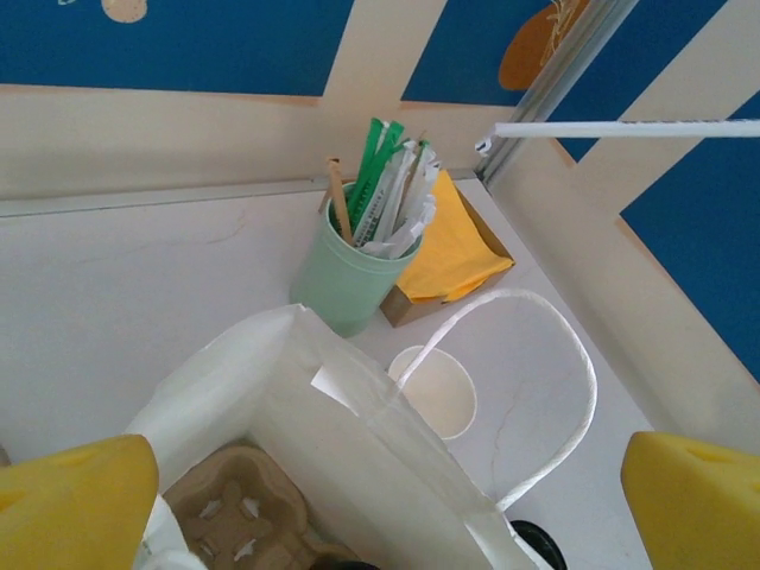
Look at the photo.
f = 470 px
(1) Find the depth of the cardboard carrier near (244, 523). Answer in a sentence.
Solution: Relative to the camera, the cardboard carrier near (244, 523) sits at a depth of 40.8 cm.
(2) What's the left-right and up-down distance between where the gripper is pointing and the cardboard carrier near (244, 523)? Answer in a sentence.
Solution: The lateral and vertical move bringing the gripper in line with the cardboard carrier near (244, 523) is 12.3 cm to the left and 29.4 cm down.
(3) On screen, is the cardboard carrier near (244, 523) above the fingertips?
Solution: No.
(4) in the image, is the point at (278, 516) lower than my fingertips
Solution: Yes.
